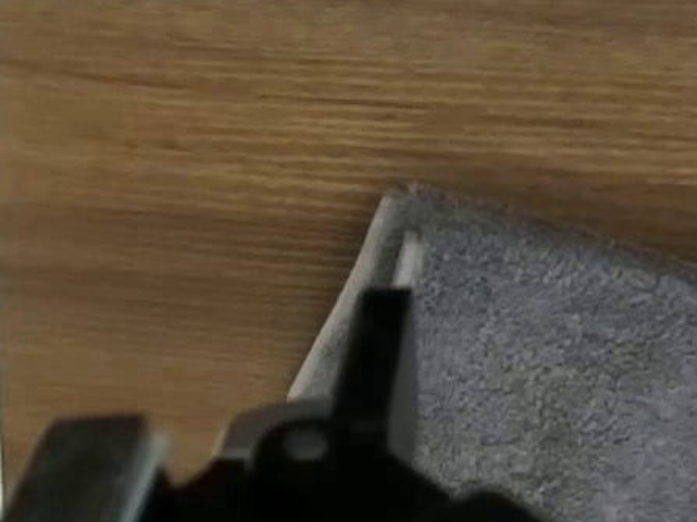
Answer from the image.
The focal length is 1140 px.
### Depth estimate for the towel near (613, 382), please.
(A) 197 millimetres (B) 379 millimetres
(B)

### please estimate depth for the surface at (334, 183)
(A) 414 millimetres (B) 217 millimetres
(A)

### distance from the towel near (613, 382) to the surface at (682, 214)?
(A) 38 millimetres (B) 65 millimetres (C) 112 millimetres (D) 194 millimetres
(B)

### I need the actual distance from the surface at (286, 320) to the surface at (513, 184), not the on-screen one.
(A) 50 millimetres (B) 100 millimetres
(B)

